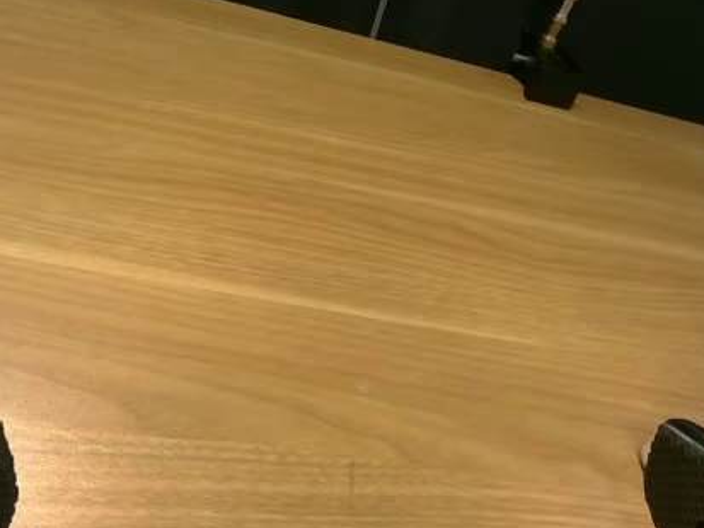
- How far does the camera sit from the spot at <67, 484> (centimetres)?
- 22.1cm
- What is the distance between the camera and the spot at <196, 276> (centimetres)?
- 31.1cm
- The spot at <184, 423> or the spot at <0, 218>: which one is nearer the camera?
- the spot at <184, 423>
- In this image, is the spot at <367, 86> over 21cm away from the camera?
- yes
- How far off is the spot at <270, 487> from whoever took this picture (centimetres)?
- 24.3cm
